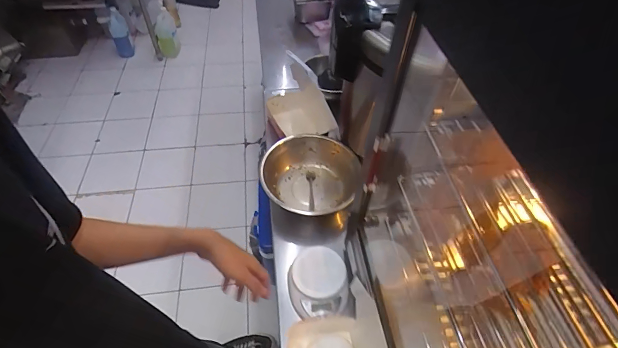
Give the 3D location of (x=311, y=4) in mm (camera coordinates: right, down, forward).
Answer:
(11, -691, 1378)

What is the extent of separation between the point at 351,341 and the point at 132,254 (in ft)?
1.316

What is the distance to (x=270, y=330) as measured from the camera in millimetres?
1391

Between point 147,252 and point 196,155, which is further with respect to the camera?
point 196,155

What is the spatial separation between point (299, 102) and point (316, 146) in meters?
0.267

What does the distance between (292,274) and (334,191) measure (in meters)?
0.290

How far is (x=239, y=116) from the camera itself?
2.379 metres

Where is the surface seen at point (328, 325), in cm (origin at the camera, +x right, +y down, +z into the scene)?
(3.5, 27.3, 60.8)

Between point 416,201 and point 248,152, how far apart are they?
1709mm

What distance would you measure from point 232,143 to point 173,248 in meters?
1.690

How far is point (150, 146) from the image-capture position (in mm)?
2188

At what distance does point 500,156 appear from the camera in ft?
1.198

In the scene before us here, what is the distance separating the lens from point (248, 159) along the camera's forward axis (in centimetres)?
207.8

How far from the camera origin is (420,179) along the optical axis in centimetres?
51.0

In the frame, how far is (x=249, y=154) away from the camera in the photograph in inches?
83.65

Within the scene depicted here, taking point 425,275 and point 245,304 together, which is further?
point 245,304

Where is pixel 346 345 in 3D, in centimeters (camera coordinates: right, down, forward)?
(6.6, 29.9, 58.9)

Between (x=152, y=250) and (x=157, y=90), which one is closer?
(x=152, y=250)

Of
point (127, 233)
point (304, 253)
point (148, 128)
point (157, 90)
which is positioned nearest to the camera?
point (127, 233)

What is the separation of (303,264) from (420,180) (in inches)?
12.02

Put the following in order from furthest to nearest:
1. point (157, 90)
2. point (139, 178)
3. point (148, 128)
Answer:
point (157, 90)
point (148, 128)
point (139, 178)

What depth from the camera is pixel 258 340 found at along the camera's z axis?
136.6 centimetres

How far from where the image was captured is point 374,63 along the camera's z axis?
0.663m
